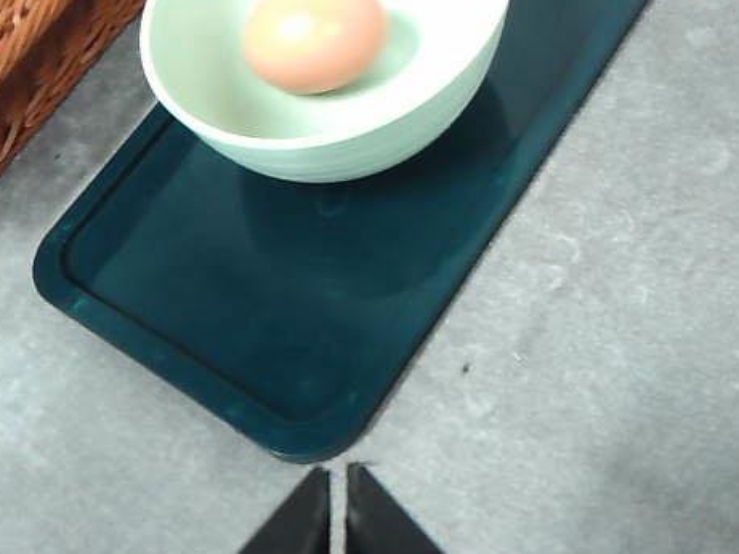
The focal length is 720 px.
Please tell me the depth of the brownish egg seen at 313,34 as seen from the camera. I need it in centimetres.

27.7 cm.

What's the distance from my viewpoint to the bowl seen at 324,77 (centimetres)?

28.3 cm.

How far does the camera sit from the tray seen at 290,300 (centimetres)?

27.2 cm.

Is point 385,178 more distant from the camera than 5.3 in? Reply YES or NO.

YES.

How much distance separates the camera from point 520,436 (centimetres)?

23.8 cm.

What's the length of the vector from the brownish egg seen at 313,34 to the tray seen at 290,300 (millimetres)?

100 mm.

